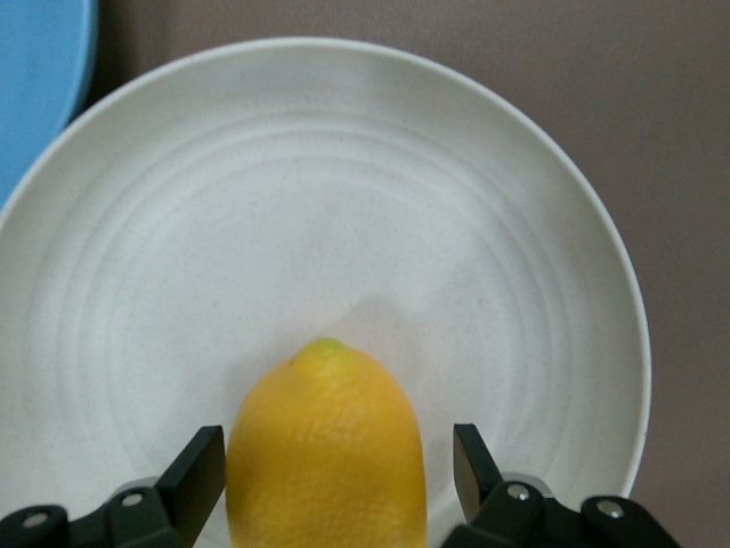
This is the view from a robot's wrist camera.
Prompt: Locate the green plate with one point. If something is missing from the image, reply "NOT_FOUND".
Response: NOT_FOUND

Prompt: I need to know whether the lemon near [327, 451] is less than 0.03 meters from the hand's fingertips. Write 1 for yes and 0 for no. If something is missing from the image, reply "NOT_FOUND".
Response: 0

